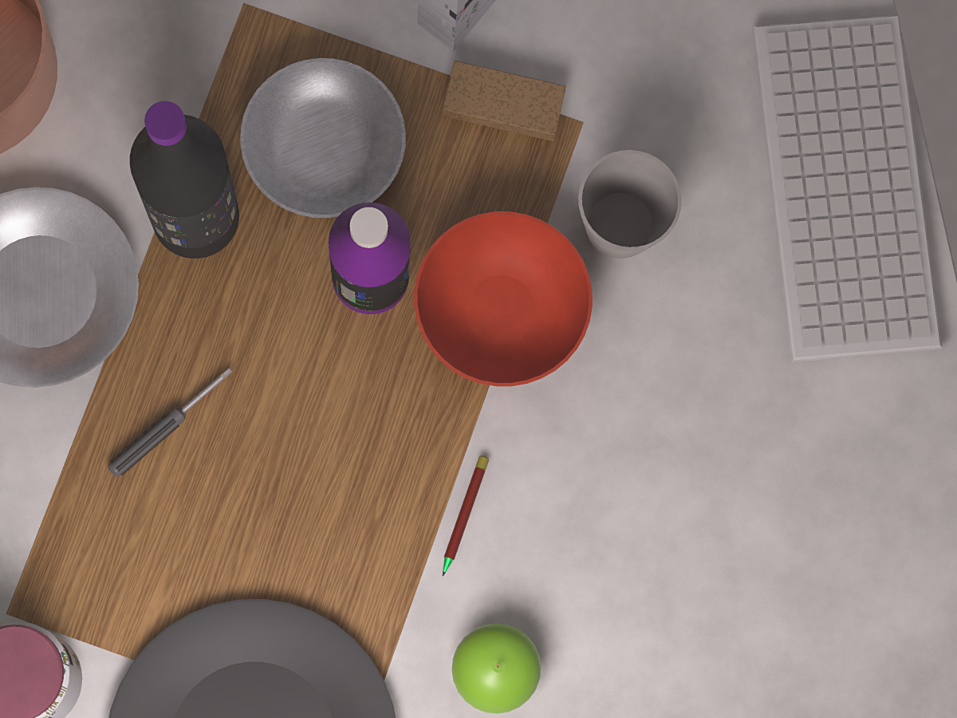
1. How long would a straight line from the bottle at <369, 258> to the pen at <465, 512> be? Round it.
25 cm.
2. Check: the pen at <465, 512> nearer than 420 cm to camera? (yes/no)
Yes.
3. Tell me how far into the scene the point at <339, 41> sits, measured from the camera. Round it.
217 cm.
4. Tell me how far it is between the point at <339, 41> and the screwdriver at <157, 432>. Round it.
38 cm.
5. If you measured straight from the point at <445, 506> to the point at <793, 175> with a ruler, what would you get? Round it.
42 cm.
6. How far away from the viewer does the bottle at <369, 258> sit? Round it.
198 cm.
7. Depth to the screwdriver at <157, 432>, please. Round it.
209 cm.
